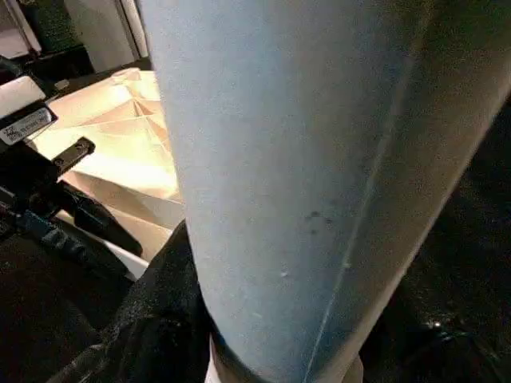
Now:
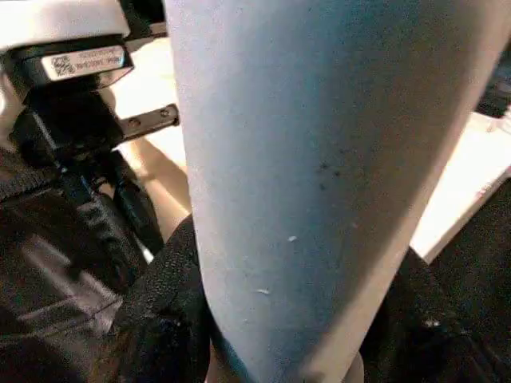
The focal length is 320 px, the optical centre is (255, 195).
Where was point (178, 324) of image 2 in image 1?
on the gripper
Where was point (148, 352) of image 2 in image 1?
on the gripper
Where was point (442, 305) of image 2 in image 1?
on the gripper
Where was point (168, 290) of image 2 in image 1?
on the gripper
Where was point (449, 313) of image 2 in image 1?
on the gripper
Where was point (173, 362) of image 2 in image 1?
on the gripper
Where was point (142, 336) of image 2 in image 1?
on the gripper
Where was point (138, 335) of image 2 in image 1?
on the gripper
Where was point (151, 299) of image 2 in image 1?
on the gripper
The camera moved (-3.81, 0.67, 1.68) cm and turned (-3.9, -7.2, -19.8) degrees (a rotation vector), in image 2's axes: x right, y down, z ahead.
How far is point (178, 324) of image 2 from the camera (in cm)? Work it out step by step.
In image 1: it moves with the camera, so can't triangulate
Depth by eye ≈ 6.6 cm
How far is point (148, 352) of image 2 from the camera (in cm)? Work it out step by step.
In image 1: it moves with the camera, so can't triangulate
Depth by eye ≈ 6.0 cm
